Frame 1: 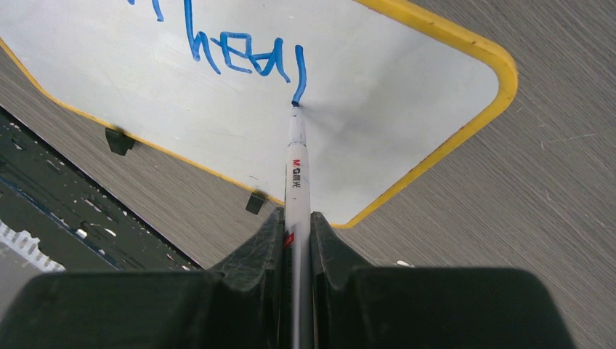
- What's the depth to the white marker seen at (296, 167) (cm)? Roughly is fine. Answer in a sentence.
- Looking through the camera, the white marker seen at (296, 167) is about 13 centimeters away.
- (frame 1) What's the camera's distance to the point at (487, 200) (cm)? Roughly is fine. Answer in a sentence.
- The z-distance from the camera to the point at (487, 200) is 30 centimeters.
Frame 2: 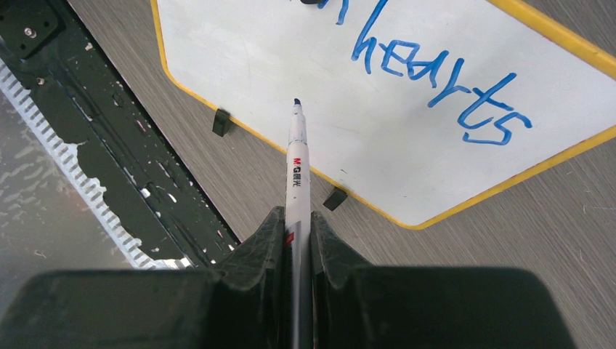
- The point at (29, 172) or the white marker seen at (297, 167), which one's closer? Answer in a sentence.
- Comparing the white marker seen at (297, 167) and the point at (29, 172), the smaller distance from the camera belongs to the white marker seen at (297, 167).
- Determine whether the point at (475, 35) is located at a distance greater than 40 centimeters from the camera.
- no
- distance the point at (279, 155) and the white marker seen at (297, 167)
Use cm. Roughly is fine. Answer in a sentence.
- The Euclidean distance from the point at (279, 155) to the white marker seen at (297, 167) measures 22 centimeters.
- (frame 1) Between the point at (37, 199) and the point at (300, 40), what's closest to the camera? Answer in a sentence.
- Between the point at (37, 199) and the point at (300, 40), the one more in the foreground is the point at (300, 40).
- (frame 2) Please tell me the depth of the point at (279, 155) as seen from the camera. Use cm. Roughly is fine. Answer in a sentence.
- The image puts the point at (279, 155) at a depth of 35 centimeters.
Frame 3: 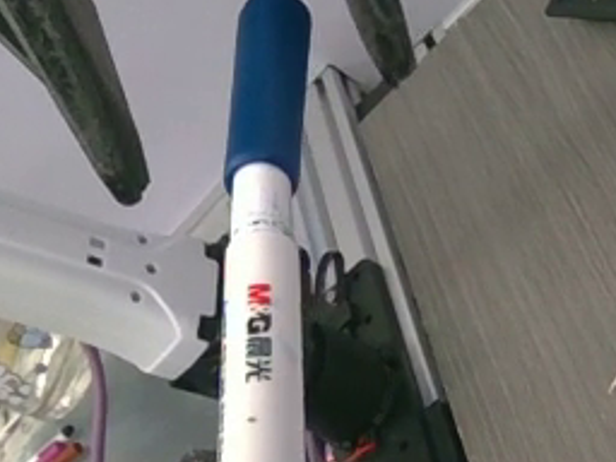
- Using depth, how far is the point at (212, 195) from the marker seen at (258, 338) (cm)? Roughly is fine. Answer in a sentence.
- The point at (212, 195) and the marker seen at (258, 338) sit about 78 centimeters from each other.
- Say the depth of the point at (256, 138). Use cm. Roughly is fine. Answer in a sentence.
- As far as I can tell, the point at (256, 138) is 15 centimeters from the camera.
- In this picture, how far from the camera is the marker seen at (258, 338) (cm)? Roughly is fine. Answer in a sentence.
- The estimated depth of the marker seen at (258, 338) from the camera is 13 centimeters.
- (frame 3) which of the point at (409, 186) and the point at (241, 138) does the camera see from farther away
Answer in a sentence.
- Of the point at (409, 186) and the point at (241, 138), the more remote from the camera is the point at (409, 186).
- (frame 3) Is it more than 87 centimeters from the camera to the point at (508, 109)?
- no
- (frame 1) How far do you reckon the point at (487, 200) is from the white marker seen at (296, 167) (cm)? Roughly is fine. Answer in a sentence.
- From the point at (487, 200) to the white marker seen at (296, 167) it is 25 centimeters.
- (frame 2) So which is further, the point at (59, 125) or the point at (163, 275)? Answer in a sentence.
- Of the point at (59, 125) and the point at (163, 275), the more distant from the viewpoint is the point at (59, 125).
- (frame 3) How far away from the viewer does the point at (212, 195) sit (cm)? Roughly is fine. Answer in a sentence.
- The point at (212, 195) appears at a camera distance of 90 centimeters.
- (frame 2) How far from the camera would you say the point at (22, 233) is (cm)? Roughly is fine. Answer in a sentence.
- Looking through the camera, the point at (22, 233) is about 39 centimeters away.
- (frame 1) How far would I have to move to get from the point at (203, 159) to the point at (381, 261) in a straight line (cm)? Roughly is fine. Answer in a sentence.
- The vector from the point at (203, 159) to the point at (381, 261) has a length of 20 centimeters.
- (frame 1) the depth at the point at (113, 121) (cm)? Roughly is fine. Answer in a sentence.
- The distance between the lens and the point at (113, 121) is 27 centimeters.
